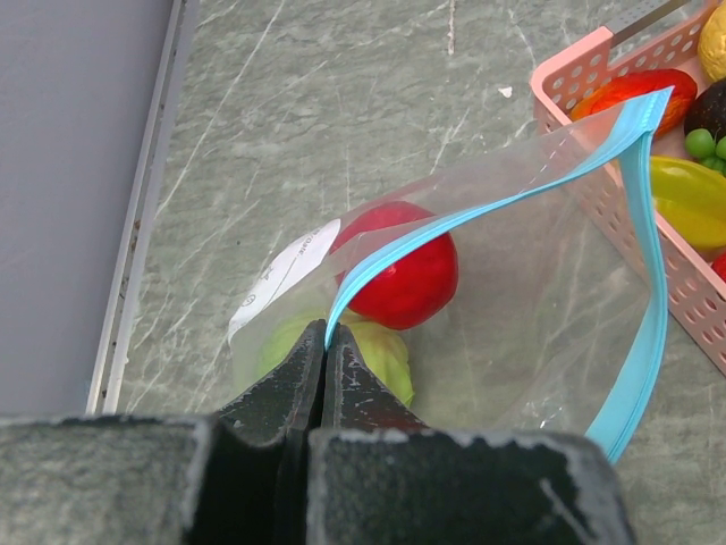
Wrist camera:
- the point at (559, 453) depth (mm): 33
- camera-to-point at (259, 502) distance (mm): 50
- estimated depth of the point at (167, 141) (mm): 507
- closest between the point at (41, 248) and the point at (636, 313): point at (636, 313)
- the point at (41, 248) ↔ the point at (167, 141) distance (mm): 167
